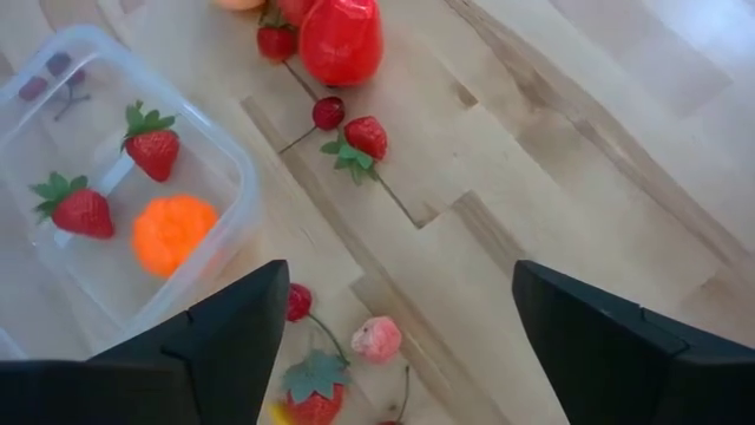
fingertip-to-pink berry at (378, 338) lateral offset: 0.9 centimetres to the left
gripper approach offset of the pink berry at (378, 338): 8.1 centimetres
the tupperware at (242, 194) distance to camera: 19.2 centimetres
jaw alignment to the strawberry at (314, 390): 4.4 centimetres to the left and 10.7 centimetres down
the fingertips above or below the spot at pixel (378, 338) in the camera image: above
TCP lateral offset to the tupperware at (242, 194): 7.8 centimetres to the left
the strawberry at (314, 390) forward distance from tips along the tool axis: 6.4 centimetres
